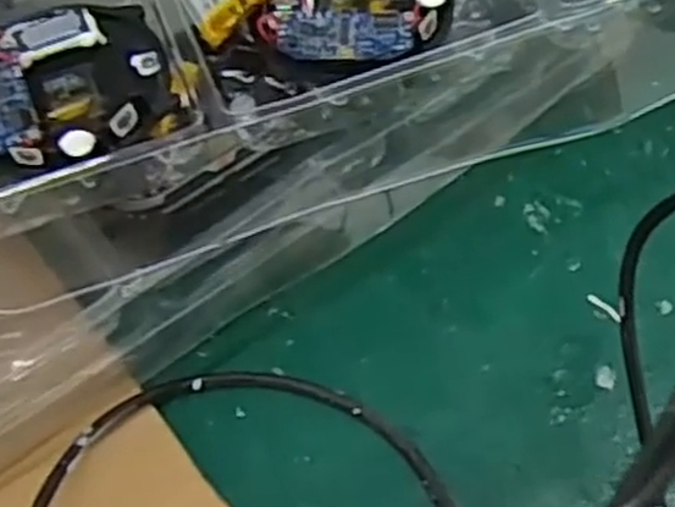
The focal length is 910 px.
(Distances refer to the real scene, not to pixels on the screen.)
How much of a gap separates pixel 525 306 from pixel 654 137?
0.062m

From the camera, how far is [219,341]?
0.214m

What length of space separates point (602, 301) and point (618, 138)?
4.8cm

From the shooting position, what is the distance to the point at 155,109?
187 millimetres

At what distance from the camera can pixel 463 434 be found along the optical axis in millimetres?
202

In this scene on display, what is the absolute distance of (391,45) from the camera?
188 millimetres

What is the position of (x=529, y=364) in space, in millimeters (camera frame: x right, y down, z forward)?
(45, 26, 211)

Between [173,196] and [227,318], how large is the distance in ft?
0.126

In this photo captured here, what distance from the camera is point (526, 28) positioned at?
0.199 meters

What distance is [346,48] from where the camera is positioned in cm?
18.9

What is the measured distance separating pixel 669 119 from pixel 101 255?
5.89 inches

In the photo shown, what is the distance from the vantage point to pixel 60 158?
7.14 inches

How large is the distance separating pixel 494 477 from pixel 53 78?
0.414ft

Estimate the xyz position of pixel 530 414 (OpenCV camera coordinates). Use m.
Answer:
(0.044, 0.037, 0.205)

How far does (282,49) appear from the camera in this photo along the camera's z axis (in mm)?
190

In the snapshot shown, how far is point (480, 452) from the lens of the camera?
0.200m

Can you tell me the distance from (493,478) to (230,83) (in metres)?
0.102

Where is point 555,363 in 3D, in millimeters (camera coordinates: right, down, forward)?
(52, 26, 211)
